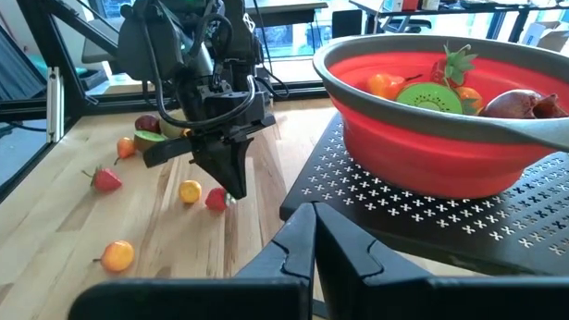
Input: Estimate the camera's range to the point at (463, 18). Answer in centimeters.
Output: Estimated at 333.6 centimeters.
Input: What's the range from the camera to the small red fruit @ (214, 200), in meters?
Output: Depth: 0.409 meters.
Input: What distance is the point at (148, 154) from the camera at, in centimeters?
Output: About 33.4 centimeters from the camera.
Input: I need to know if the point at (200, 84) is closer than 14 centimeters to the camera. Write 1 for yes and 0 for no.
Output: 0
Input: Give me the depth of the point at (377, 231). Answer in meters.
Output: Approximately 0.195 meters.
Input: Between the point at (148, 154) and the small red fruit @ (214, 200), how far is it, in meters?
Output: I get 0.111 meters.
